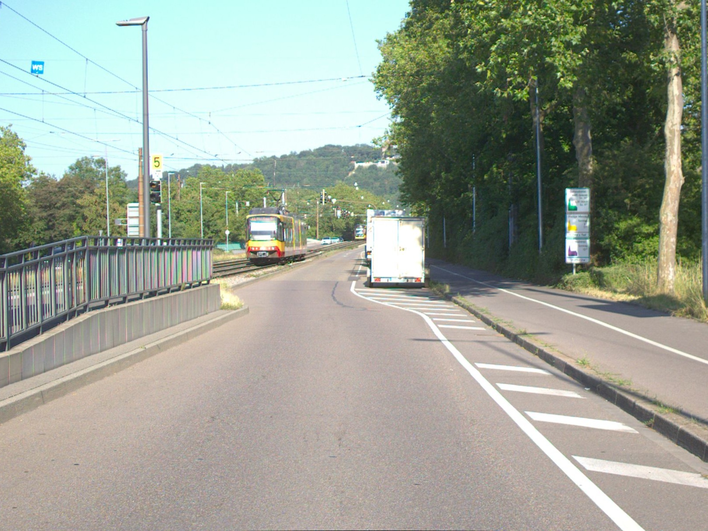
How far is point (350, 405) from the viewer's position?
1474cm

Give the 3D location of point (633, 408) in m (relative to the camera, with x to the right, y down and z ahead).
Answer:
(2.72, 1.38, 14.74)

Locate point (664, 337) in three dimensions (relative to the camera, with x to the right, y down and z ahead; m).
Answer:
(4.93, 1.14, 24.03)

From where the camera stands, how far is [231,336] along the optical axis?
2504cm

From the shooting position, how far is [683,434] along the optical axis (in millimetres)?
12366

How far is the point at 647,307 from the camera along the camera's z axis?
32389 millimetres

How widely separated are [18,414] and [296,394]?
11.4 feet

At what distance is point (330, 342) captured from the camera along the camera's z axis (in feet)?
79.1

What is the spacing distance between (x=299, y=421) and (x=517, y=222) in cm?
6015

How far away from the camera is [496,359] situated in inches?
835

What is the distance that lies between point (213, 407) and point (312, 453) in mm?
3283

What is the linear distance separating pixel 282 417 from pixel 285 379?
3.81 meters

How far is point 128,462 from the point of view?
10.7m

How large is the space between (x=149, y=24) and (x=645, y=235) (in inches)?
949

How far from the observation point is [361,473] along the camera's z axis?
10.4 meters

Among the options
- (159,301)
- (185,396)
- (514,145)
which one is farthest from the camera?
(514,145)

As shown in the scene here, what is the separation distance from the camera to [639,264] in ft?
149

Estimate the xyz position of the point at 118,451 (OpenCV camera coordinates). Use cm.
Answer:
(-175, 137, 1129)

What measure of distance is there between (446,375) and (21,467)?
28.7 ft

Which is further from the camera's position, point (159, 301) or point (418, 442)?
point (159, 301)

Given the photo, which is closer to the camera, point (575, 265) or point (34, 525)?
point (34, 525)

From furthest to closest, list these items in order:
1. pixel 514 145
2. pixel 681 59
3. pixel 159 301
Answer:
pixel 514 145
pixel 681 59
pixel 159 301

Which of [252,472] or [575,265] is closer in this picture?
[252,472]
